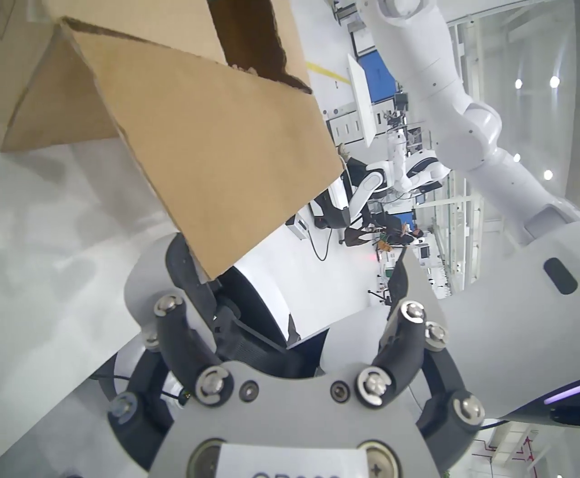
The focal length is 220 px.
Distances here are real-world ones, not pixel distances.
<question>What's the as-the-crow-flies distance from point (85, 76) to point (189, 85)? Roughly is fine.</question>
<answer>7 centimetres</answer>
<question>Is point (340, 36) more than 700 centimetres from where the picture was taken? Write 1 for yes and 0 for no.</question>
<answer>0</answer>
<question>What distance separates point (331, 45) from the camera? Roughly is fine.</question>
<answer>332 centimetres</answer>
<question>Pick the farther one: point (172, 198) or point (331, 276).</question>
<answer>point (331, 276)</answer>
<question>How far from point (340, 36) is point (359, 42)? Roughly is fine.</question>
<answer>96 centimetres</answer>
